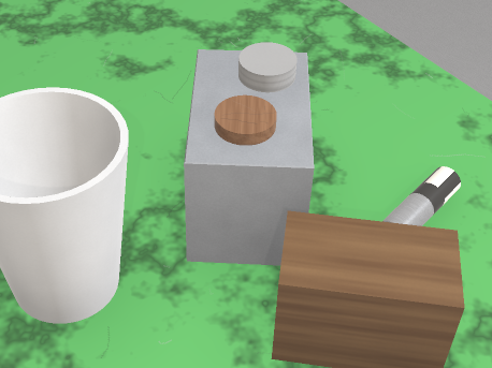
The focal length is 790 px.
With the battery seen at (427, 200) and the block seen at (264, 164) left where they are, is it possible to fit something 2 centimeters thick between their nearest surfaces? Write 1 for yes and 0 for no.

1

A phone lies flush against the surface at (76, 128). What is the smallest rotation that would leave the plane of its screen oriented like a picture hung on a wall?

About 7°

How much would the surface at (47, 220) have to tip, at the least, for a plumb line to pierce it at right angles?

About 83°

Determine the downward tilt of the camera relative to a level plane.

About 44°

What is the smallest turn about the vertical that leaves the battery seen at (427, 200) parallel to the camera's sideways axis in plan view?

About 50°

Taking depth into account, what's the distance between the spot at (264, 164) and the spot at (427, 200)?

About 10 centimeters

